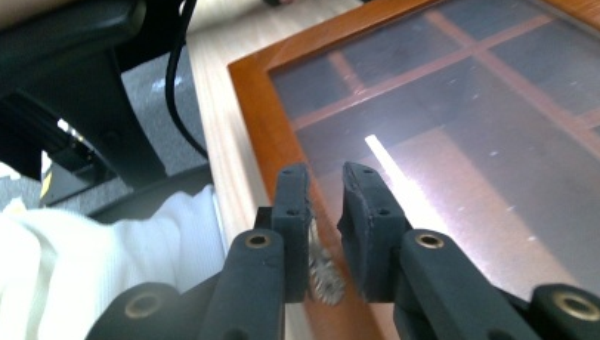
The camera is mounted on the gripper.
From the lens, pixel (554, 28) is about 7.6 inches away.
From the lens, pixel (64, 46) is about 11.2 inches away.
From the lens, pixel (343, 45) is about 8.5 inches away.
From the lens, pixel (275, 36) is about 12.9 inches away.
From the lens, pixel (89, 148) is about 53.1 inches away.
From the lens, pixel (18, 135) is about 45.6 inches away.
